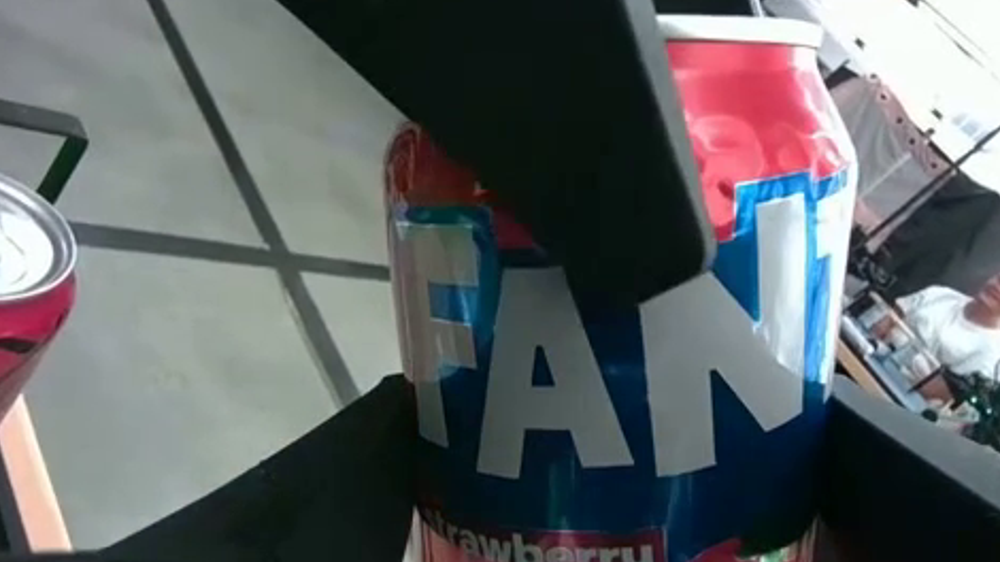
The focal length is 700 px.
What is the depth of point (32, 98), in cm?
170.4
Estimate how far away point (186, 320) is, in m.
1.558
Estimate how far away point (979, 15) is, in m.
3.925
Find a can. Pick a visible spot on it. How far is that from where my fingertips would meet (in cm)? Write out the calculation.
Where the fingertips would meet: at (629, 413), depth ≈ 10.9 cm
Can: at (620, 424), depth ≈ 7.7 cm
Forward = object depth - fingertip depth = 7.7 - 10.9 = -3.2 cm
Right of the fingertips ≈ -0.4 cm
Down from the fingertips ≈ -0.4 cm
Total distance = √(forward² + right² + down²) = √((-3.2)² + (-0.4)² + (-0.4)²) = 3.2 cm
